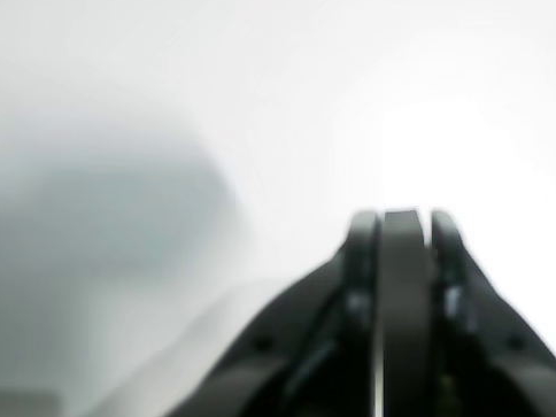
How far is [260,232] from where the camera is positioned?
160mm

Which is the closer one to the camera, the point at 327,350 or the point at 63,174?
the point at 327,350

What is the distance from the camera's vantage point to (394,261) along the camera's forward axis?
99 mm

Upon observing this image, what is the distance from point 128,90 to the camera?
163 millimetres

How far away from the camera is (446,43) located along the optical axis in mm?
163

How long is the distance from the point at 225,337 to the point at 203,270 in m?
0.02

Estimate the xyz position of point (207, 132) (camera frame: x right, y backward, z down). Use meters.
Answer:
(-0.016, -0.162, -0.018)

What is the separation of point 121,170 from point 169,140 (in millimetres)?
13

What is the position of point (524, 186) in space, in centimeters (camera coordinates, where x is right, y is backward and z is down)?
(6.6, -16.0, -0.6)

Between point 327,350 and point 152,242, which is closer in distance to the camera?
point 327,350

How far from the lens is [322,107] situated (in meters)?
0.16

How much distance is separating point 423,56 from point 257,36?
0.04 meters

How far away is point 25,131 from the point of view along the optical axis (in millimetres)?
163

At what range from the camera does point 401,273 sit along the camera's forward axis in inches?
3.80

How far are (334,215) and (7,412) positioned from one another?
9.0 cm

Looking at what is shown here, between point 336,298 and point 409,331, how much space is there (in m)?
0.01

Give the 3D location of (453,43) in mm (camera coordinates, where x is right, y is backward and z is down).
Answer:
(47, -163, -44)

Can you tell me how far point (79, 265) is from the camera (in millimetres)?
160

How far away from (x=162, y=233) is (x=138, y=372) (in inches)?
1.34

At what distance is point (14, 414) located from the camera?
15.7 cm

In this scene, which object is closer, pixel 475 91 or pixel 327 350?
pixel 327 350
